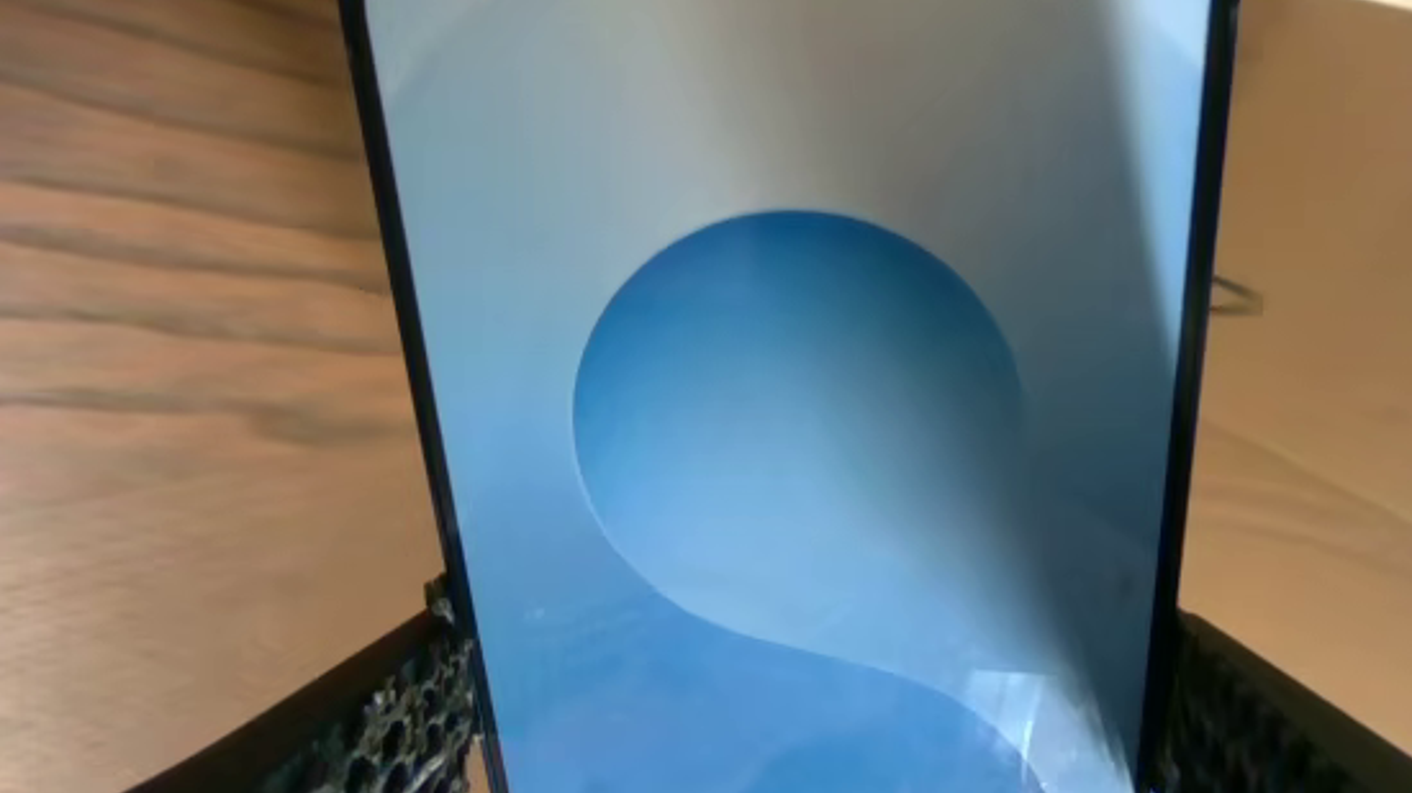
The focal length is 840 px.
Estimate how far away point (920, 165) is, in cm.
7.6
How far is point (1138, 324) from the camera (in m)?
0.078
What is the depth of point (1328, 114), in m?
0.773
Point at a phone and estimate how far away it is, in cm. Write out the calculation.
Pixel: (797, 139)
Endpoints: (409, 361), (1200, 361)
Span in pixels = 1200 - 409 = 791 px
Physical span ≈ 7.7 cm
Depth = focal length × physical span / span in pixels = 840 × 7.7 / 791 = 8.2 cm
